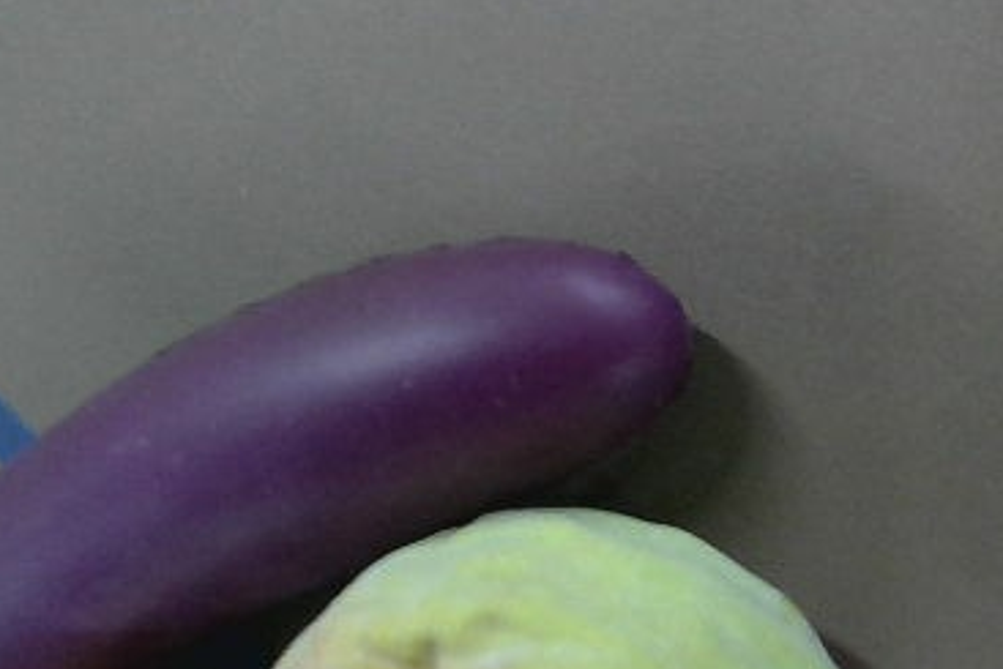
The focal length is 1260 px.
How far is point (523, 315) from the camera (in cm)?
16.5
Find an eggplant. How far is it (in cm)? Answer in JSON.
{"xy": [381, 402], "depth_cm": 16.8}
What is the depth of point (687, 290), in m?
0.185
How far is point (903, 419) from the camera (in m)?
0.174
